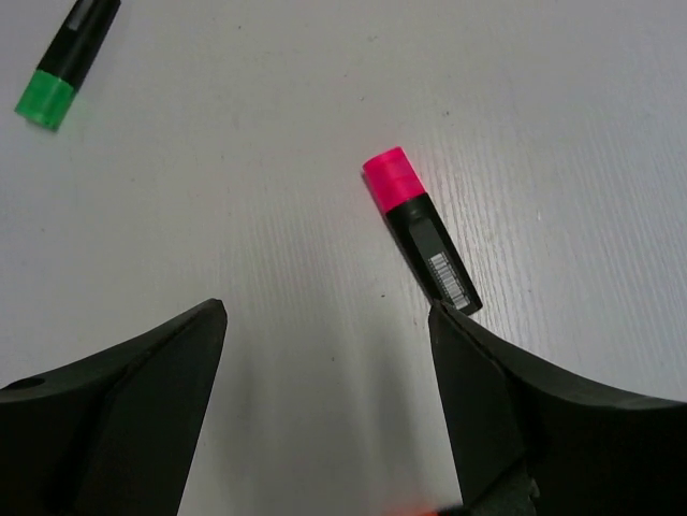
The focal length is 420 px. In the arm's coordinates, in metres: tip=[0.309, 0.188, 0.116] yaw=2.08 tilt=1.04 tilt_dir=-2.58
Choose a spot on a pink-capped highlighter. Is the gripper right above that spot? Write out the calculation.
Pink-capped highlighter: pixel (404, 203)
Spot straight below the gripper: (348, 318)
Error right in the image ≈ 0.033 m
Error up in the image ≈ 0.064 m
Image right, in the arm's axes = (cos(yaw), sin(yaw)) = (cos(2.08), sin(2.08)) = (-0.487, 0.873)
Image up, in the arm's axes = (-sin(yaw), cos(yaw)) = (-0.873, -0.487)
Move = error right * image right + error up * image up = 0.033 * (-0.487, 0.873) + 0.064 * (-0.873, -0.487) = (-0.072, -0.002) m
Target = tip + move = (0.309, 0.188) + (-0.072, -0.002) = (0.237, 0.186) m
Length of the move = sqrt((-0.072)^2 + (-0.002)^2) = 0.072 m
Lined up (within 0.02 m)? 0.072 >= 0.02, so no
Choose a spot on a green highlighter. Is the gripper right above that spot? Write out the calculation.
Green highlighter: pixel (58, 77)
Spot straight below the gripper: (348, 318)
Error right in the image ≈ -0.191 m
Error up in the image ≈ 0.156 m
Image right, in the arm's axes = (cos(yaw), sin(yaw)) = (cos(2.08), sin(2.08)) = (-0.487, 0.873)
Image up, in the arm's axes = (-sin(yaw), cos(yaw)) = (-0.873, -0.487)
Move = error right * image right + error up * image up = -0.191 * (-0.487, 0.873) + 0.156 * (-0.873, -0.487) = (-0.043, -0.243) m
Target = tip + move = (0.309, 0.188) + (-0.043, -0.243) = (0.266, -0.055) m
Length of the move = sqrt((-0.043)^2 + (-0.243)^2) = 0.247 m
Lined up (within 0.02 m)? 0.247 >= 0.02, so no
